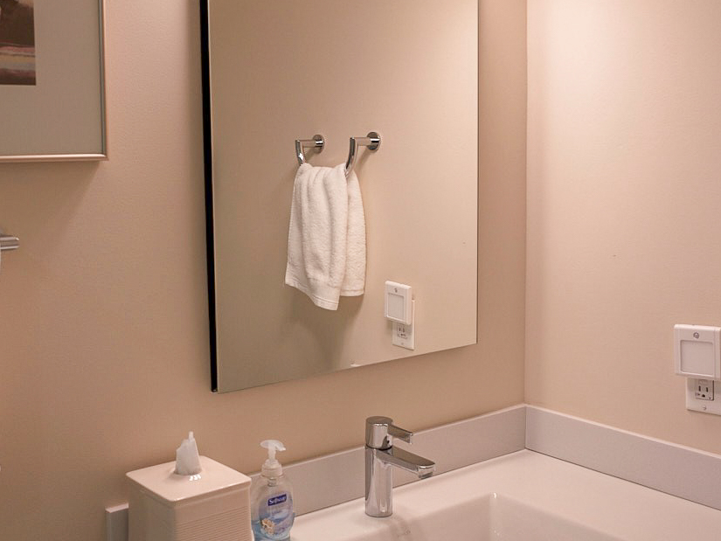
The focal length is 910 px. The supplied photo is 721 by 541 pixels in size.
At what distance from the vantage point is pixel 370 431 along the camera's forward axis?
5.27 feet

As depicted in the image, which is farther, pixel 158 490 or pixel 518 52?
pixel 518 52

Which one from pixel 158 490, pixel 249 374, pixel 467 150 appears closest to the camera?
pixel 158 490

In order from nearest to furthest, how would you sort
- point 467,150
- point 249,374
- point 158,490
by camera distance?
point 158,490 < point 249,374 < point 467,150

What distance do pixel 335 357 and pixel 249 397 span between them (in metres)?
0.18

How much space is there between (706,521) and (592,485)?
0.73 ft

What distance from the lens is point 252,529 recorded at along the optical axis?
1428 millimetres

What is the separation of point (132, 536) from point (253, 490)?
0.21 m

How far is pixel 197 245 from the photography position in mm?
1457

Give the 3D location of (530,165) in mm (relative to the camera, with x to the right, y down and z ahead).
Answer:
(349, -220, 1965)

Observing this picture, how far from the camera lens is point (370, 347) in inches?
67.2

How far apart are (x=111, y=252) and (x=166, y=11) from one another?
15.1 inches

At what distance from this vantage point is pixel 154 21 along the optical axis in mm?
1365

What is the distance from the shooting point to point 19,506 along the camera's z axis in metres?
1.28

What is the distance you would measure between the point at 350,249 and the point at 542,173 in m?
0.52

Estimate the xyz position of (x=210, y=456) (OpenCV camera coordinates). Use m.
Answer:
(-0.25, 0.31, 1.51)

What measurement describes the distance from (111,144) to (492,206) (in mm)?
874

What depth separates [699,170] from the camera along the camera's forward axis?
66.4 inches

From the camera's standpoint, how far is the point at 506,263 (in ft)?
6.46

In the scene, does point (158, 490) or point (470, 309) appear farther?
point (470, 309)

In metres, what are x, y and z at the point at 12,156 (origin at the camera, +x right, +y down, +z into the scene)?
(-0.48, -0.16, 1.21)

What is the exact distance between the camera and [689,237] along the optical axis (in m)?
1.72
